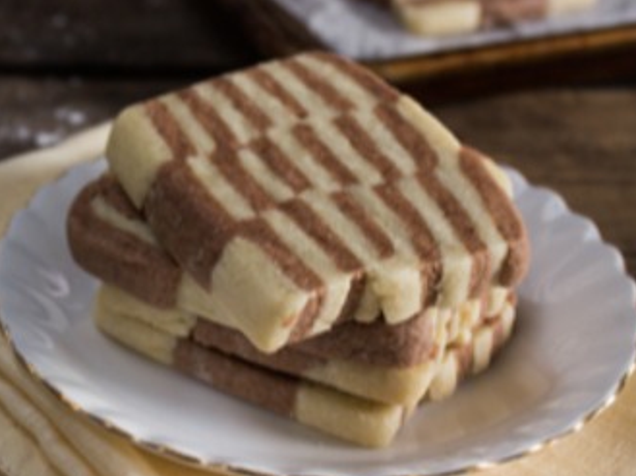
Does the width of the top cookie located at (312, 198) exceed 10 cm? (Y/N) N
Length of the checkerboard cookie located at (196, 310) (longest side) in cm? It's about 10.0 cm long.
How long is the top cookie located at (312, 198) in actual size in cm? Roughly 9.6 cm at its longest.
